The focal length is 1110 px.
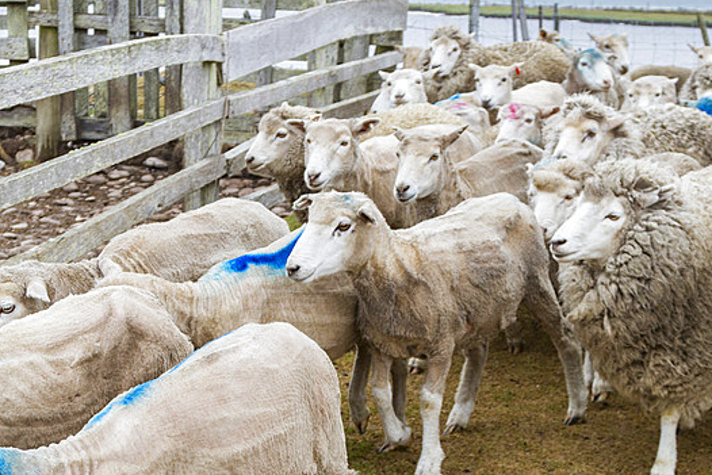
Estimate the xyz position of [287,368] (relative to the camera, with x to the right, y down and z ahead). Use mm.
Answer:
(-275, 528, 4441)

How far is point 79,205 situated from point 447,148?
4.32 m

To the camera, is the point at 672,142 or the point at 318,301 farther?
the point at 672,142

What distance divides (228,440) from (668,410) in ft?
10.3

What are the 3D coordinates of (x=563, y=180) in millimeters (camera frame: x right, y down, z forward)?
(1283, -350, 6882)

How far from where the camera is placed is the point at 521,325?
8.69 m

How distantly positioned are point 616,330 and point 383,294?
137cm

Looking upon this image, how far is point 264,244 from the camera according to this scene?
7.14m

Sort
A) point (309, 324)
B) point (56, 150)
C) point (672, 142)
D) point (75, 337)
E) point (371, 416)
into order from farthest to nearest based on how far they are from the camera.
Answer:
1. point (56, 150)
2. point (672, 142)
3. point (371, 416)
4. point (309, 324)
5. point (75, 337)

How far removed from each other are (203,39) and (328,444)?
15.8 feet

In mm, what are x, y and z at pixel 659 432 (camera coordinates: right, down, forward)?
(1885, 1209, 6852)

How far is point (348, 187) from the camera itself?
27.0 feet

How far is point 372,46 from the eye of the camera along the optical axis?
1435 centimetres

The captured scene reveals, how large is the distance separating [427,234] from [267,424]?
8.23ft

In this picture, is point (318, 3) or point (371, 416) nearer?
point (371, 416)

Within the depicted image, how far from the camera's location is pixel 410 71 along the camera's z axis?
38.4 feet

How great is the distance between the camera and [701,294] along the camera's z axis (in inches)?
247

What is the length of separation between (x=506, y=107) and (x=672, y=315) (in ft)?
12.9

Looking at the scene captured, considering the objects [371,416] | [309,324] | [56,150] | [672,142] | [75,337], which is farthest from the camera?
[56,150]

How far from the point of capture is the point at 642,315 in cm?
623

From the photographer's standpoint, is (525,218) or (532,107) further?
(532,107)

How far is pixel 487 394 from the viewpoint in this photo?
7508 mm

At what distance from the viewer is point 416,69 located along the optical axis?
12547mm
